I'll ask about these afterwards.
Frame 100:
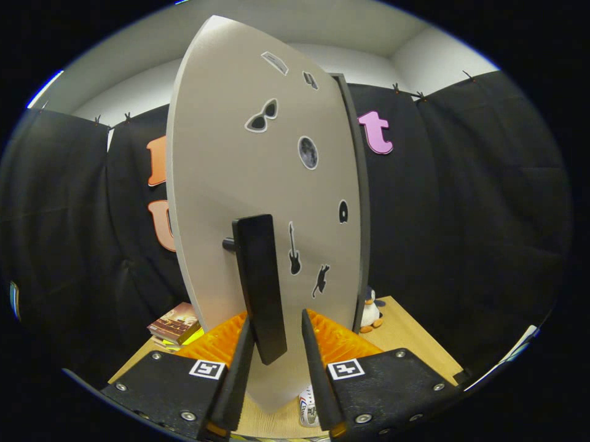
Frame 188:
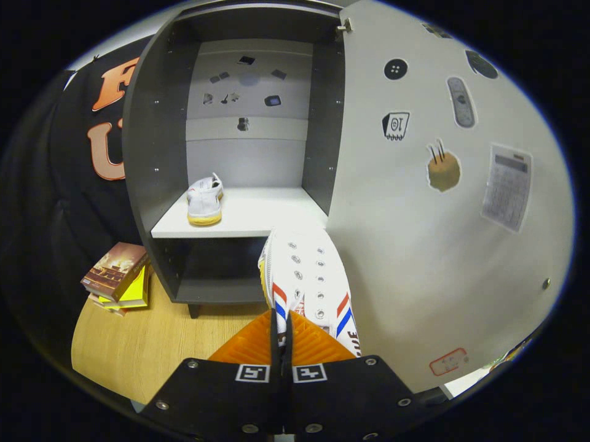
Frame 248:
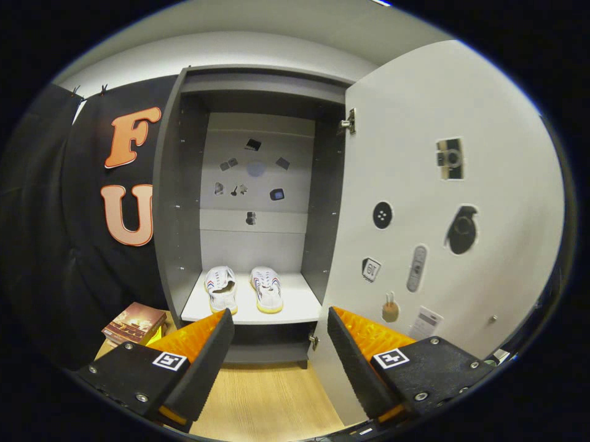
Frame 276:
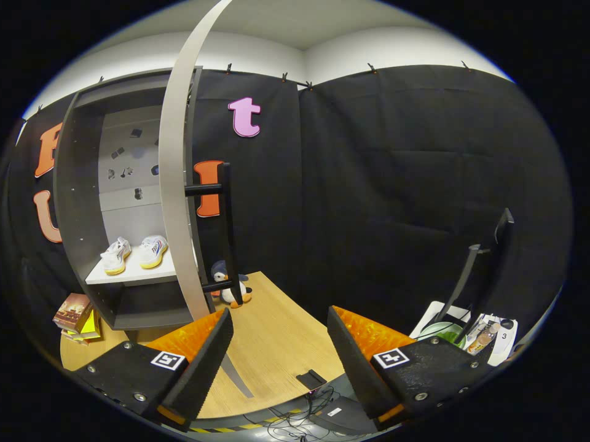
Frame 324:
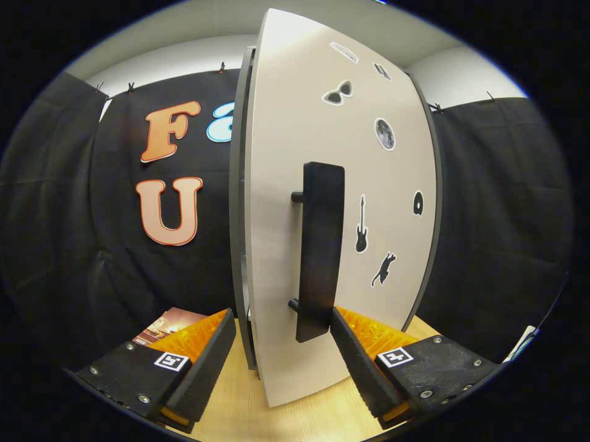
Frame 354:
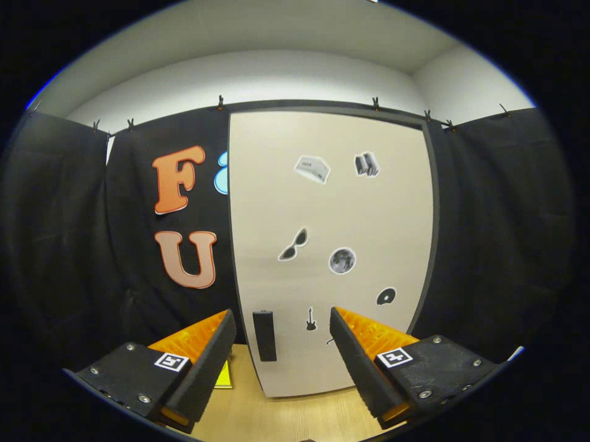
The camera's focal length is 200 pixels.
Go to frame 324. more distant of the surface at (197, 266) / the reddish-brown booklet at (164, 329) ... The surface at (197, 266).
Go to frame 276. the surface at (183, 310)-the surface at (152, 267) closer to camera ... The surface at (152, 267).
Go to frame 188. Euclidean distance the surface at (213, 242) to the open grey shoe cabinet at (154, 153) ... 36 centimetres.
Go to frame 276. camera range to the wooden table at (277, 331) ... 58 centimetres.
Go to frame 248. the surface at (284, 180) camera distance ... 62 centimetres.
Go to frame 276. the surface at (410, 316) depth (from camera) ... 81 centimetres.
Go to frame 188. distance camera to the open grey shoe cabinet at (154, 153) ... 28 centimetres.
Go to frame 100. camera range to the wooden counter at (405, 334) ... 57 centimetres.
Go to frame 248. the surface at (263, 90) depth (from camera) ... 32 centimetres.
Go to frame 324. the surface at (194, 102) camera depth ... 53 centimetres.
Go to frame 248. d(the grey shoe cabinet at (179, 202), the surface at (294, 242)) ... 39 centimetres.
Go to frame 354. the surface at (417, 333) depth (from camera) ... 94 centimetres.
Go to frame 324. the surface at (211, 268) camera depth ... 62 centimetres.
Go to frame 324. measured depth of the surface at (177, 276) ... 60 centimetres.
